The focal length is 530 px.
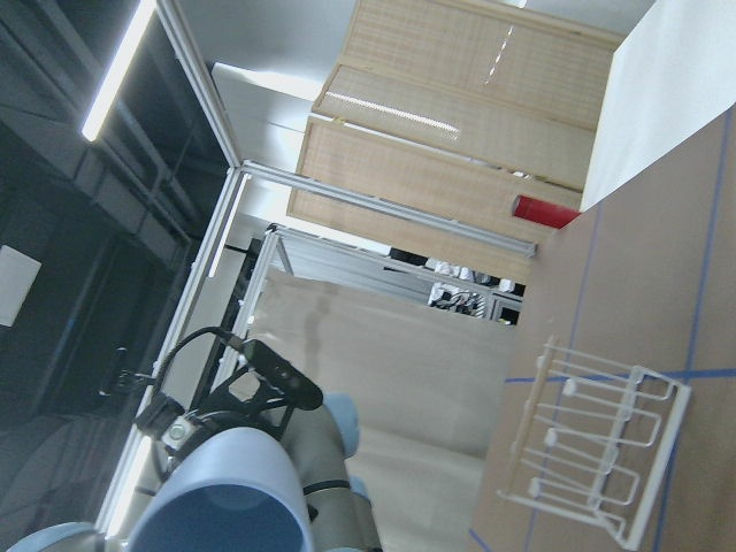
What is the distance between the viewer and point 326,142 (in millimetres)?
1999

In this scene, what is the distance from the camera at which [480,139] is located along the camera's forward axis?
2.052m

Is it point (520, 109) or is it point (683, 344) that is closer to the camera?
point (683, 344)

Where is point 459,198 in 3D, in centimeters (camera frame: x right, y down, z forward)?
(33.9, -28.2, 197.5)

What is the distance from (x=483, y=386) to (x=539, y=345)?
0.793m

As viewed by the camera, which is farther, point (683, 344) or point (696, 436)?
point (683, 344)

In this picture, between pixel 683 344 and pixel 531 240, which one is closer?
pixel 683 344

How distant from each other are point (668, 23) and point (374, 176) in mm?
1043

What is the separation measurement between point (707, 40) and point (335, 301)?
1446 millimetres

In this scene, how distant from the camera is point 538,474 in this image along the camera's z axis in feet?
3.459

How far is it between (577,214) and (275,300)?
46.43 inches

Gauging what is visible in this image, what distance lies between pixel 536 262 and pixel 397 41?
1.185 m

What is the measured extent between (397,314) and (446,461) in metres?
0.573

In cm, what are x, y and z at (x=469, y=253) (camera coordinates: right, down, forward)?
(38.8, -7.8, 202.8)

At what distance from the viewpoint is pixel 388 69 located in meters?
2.133

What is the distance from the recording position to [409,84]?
2126 millimetres

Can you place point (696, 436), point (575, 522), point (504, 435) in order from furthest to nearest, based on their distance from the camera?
point (504, 435) → point (575, 522) → point (696, 436)

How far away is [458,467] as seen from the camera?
1.941 m

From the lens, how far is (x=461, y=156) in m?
2.020

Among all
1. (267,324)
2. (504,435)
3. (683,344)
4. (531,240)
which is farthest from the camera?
(267,324)

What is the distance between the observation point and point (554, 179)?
2017 mm

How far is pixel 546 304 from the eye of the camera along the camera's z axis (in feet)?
4.279

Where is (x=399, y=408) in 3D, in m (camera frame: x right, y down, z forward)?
(0.118, 0.508, 1.999)
